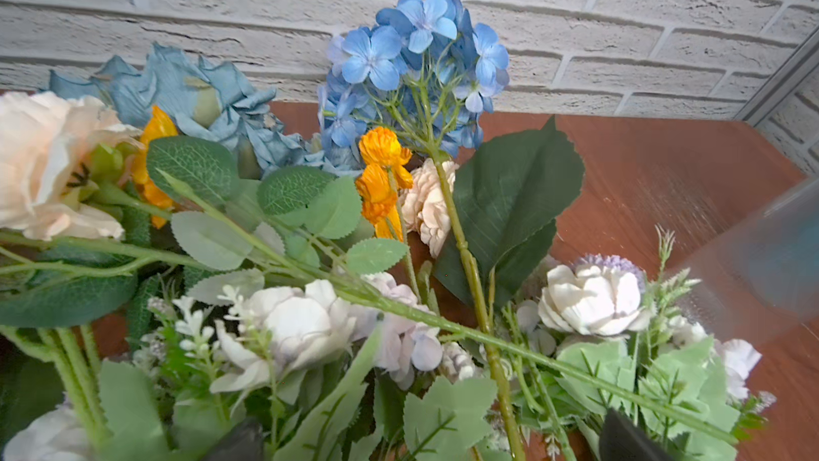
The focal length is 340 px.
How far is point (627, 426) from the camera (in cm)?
8.3
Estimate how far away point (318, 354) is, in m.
0.137
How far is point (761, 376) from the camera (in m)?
0.305
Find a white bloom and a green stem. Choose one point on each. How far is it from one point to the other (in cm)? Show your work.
White bloom: pixel (34, 136), depth ~ 14.0 cm
Green stem: pixel (469, 264), depth ~ 24.3 cm
Difference across the image ~ 19.8 cm
Depth difference = 24.3 - 14.0 = 10.3 cm
Distance = sqrt(difference across the image**2 + depth difference**2) = sqrt(19.8**2 + 10.3**2) = 22.3 cm
